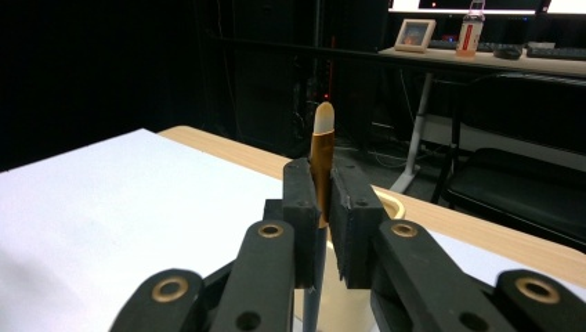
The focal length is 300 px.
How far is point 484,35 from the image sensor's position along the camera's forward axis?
4.659 ft

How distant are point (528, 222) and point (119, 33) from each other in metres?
1.669

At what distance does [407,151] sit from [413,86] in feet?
1.537

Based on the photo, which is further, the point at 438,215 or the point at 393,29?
the point at 393,29

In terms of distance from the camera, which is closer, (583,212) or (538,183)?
(583,212)

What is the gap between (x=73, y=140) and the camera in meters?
1.260

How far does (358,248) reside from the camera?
0.253 ft

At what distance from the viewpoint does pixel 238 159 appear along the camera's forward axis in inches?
23.44

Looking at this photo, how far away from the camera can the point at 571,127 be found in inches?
25.88

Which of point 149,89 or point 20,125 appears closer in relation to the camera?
point 20,125

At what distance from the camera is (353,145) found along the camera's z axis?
6.938 ft

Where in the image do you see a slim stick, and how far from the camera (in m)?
(322, 139), 0.098 m

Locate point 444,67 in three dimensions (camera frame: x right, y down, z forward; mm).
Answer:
(466, -302, 917)

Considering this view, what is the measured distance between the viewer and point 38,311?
0.911 ft

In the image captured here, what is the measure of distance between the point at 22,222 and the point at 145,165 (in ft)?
0.607

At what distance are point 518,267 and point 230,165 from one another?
0.432m

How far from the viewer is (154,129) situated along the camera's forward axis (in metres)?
1.614

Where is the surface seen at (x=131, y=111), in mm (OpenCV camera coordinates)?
(-790, -266, 1471)
